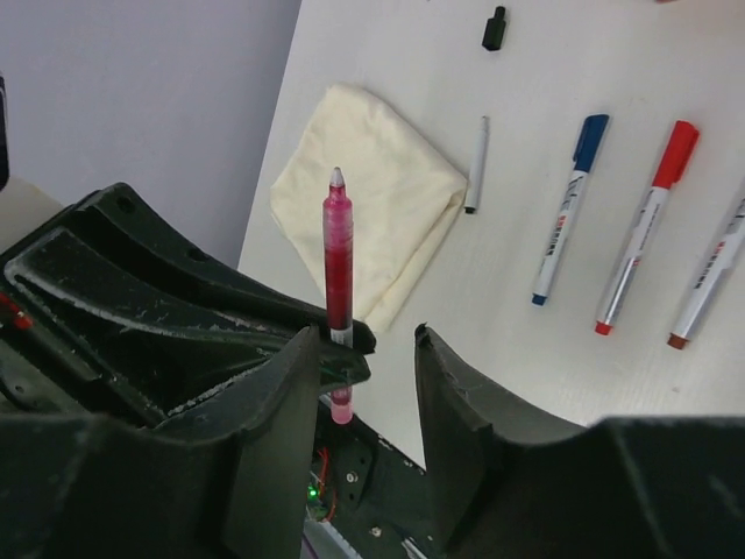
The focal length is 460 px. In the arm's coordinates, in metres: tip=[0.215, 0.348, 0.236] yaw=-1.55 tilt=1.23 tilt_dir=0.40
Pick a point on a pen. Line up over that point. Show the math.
Pen: at (683, 136)
Going straight down, the gripper lands at: (607, 347)
Error right in the picture ≈ 0.060 m
Error up in the picture ≈ 0.125 m
Picture right, in the arm's axes = (cos(yaw), sin(yaw)) = (cos(-1.55), sin(-1.55)) = (0.021, -1.000)
Picture up, in the arm's axes = (-sin(yaw), cos(yaw)) = (1.000, 0.021)
Move = error right · picture right + error up · picture up = 0.060 · (0.021, -1.000) + 0.125 · (1.000, 0.021) = (0.126, -0.057) m
New position = tip + move = (0.215, 0.348) + (0.126, -0.057) = (0.341, 0.291) m
Distance to move = √(0.126² + (-0.057)²) = 0.138 m
Lined up already (within 0.02 m)? 0.138 ≥ 0.02, so no
